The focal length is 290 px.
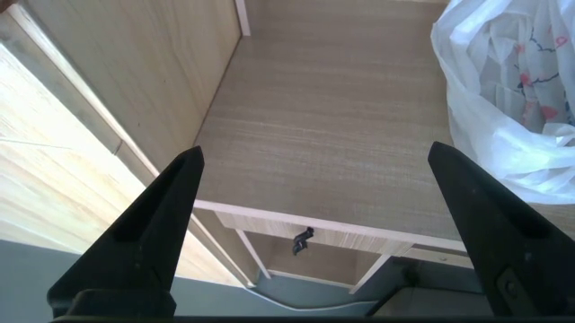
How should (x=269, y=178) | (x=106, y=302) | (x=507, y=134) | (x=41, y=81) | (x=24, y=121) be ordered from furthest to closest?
(x=269, y=178)
(x=507, y=134)
(x=24, y=121)
(x=41, y=81)
(x=106, y=302)

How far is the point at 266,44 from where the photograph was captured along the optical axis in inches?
19.96

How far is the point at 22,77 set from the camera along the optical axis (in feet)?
0.625

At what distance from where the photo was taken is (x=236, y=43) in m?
0.506

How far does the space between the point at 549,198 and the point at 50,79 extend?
1.496ft

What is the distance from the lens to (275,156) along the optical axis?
38.7 cm

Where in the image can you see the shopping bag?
[512,90]

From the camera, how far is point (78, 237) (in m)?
0.624

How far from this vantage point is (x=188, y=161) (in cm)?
11.5

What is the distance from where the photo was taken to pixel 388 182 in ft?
1.187

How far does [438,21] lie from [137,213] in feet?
1.719

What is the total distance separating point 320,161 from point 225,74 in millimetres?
221

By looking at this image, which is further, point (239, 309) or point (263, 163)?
point (239, 309)

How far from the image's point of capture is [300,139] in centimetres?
40.0

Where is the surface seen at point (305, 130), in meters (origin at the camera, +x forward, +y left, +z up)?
(0.408, -0.022, 0.051)

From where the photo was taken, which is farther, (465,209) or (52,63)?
(52,63)

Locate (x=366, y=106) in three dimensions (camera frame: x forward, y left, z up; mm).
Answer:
(427, -112, 89)

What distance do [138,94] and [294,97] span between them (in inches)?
8.93
